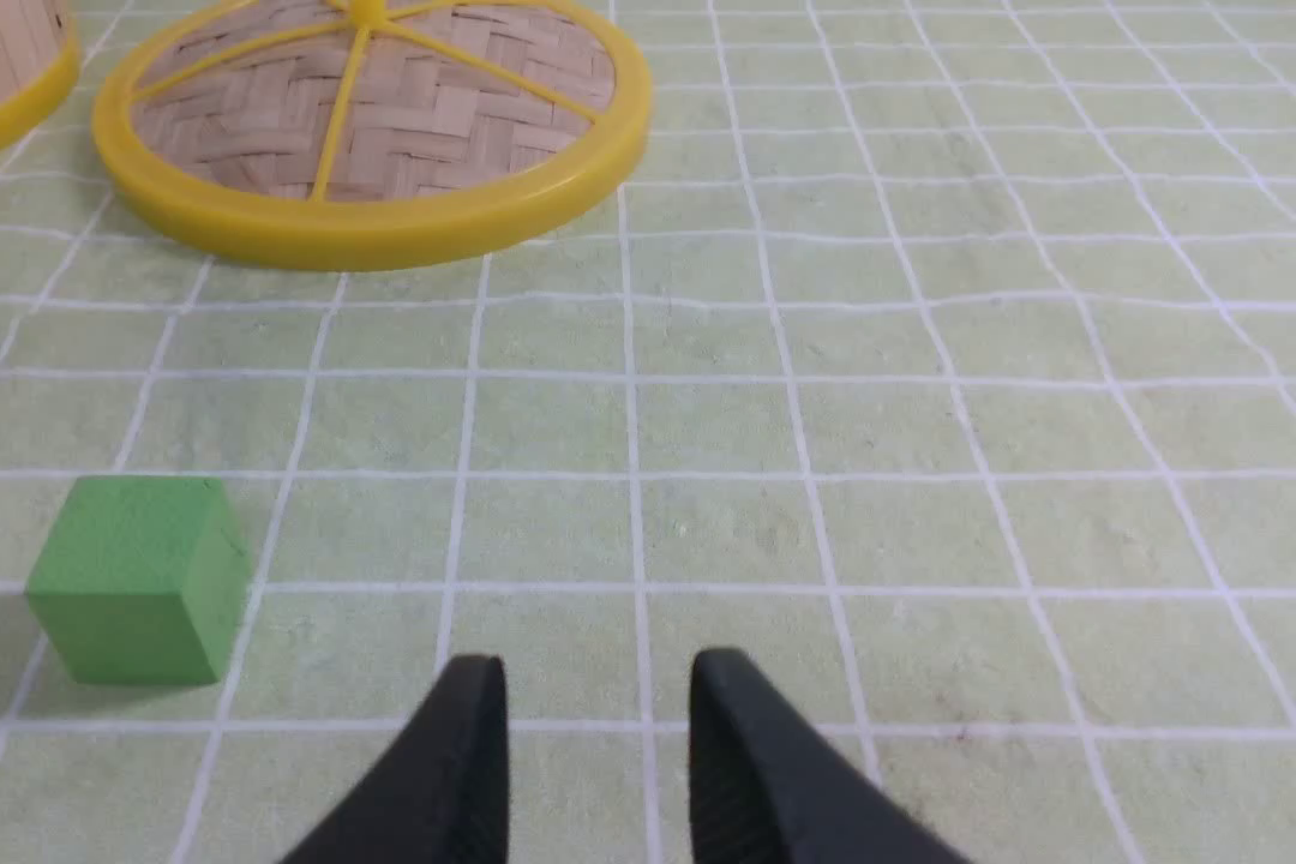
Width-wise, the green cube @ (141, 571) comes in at 5.1 cm.
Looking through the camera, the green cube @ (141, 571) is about 23.6 cm away.
